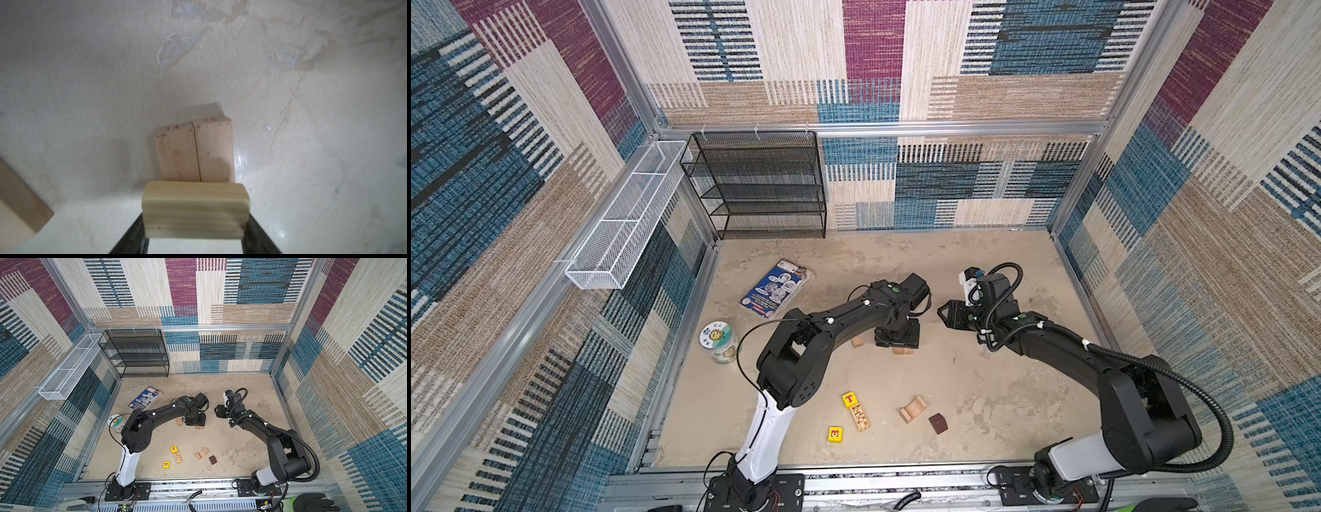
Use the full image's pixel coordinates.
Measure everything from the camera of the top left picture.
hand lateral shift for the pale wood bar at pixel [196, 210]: Right by 0.1 centimetres
